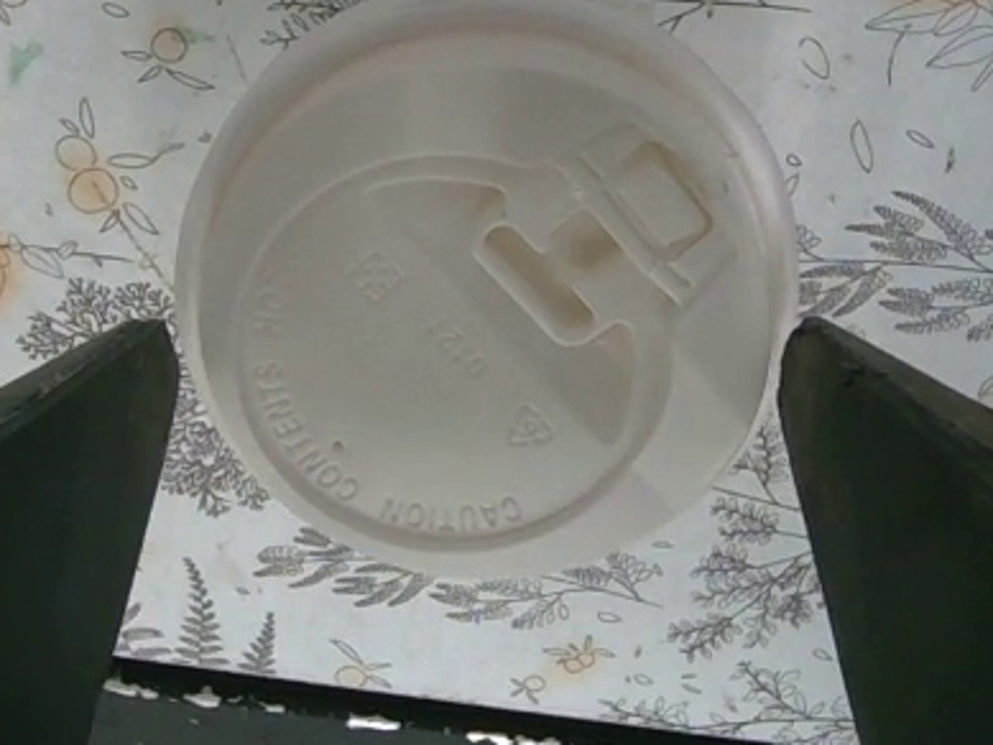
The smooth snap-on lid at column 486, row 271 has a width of 0.084 m.
